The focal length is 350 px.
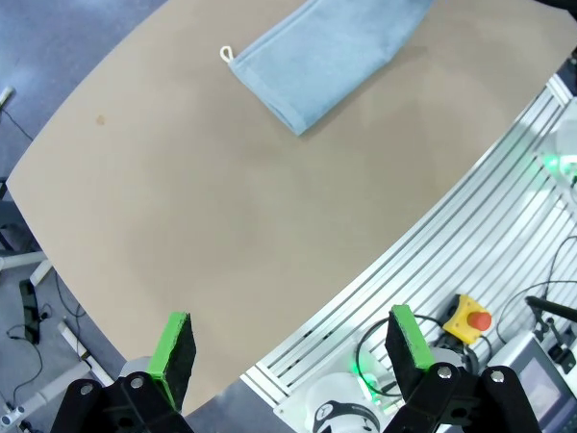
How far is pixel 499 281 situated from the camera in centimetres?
66.7

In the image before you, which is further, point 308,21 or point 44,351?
point 44,351

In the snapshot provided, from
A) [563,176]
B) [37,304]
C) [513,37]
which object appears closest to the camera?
[513,37]

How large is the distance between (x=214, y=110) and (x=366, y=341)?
52.8 cm

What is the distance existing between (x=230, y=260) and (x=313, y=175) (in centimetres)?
18.5

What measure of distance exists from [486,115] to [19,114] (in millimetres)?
2094

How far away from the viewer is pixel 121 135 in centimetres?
54.9

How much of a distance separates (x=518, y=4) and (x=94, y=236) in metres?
0.960

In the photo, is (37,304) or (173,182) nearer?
(173,182)

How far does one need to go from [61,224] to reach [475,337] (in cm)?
82.9

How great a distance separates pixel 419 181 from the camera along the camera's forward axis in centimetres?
53.4

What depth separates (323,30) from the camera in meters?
0.536

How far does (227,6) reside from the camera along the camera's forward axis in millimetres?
543

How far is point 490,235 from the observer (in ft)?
2.189

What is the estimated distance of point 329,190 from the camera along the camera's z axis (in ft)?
1.767

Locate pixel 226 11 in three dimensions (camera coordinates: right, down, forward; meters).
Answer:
(-0.111, -0.366, 0.543)

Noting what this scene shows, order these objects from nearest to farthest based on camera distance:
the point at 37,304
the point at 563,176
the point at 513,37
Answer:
the point at 513,37, the point at 563,176, the point at 37,304

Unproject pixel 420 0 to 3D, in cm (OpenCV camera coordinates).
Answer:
(23.4, -38.5, 50.7)

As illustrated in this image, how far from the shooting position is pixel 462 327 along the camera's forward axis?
60.4 centimetres

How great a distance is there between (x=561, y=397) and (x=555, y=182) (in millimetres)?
546

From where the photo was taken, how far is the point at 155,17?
1.797 ft

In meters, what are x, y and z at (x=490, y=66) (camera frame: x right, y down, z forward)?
(0.373, -0.278, 0.528)

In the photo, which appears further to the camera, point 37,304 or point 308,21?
point 37,304
